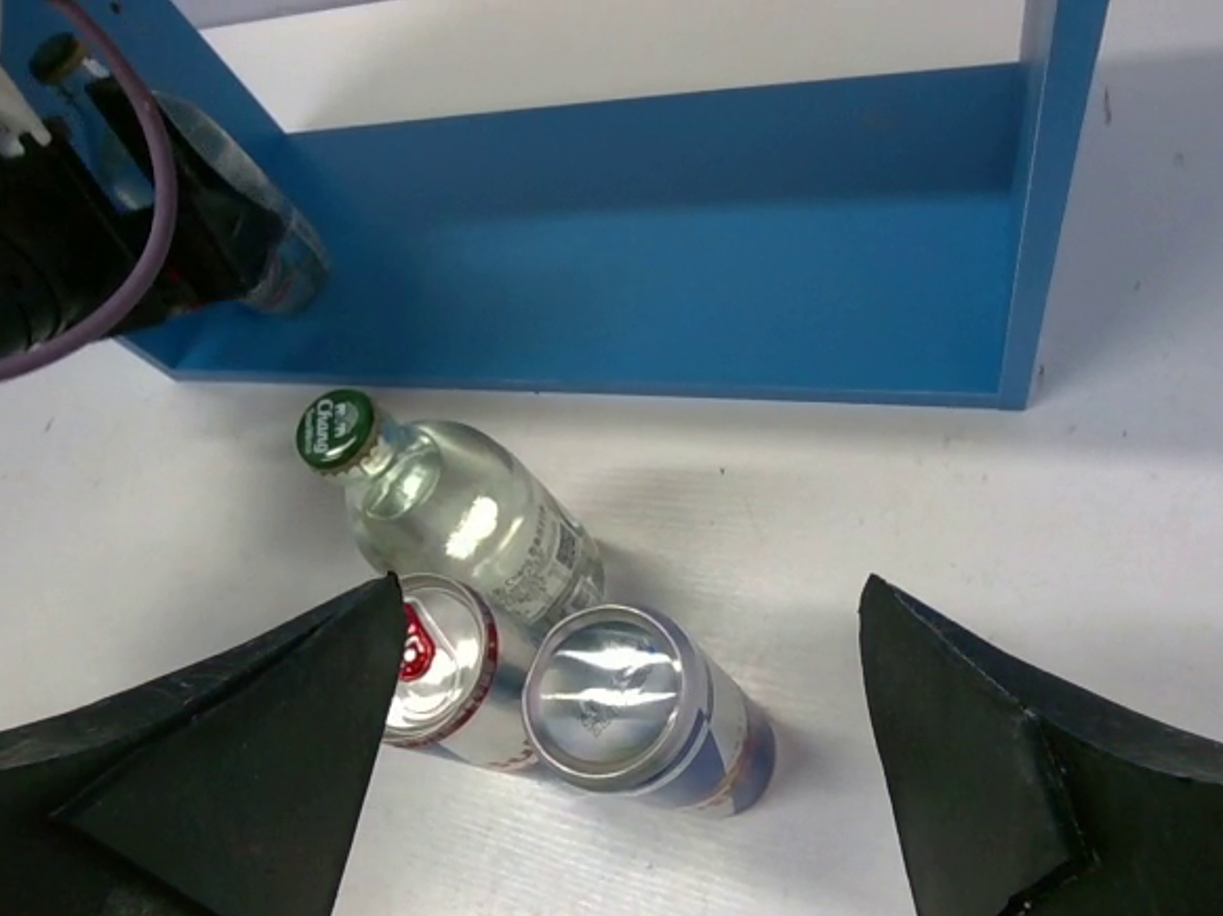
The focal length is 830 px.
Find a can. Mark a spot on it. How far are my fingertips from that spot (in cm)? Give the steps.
Where the fingertips would meet: pixel (627, 602), depth ≈ 14.9 cm
Can: pixel (628, 708), depth ≈ 21.6 cm
Forward = object depth - fingertip depth = 21.6 - 14.9 = 6.7 cm
Right of the fingertips ≈ -0.2 cm
Down from the fingertips ≈ 3.6 cm
Distance = √(forward² + right² + down²) = √(6.7² + (-0.2)² + 3.6²) = 7.6 cm
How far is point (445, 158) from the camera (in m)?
0.53
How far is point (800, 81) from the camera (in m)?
0.47
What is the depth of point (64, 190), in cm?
33.8
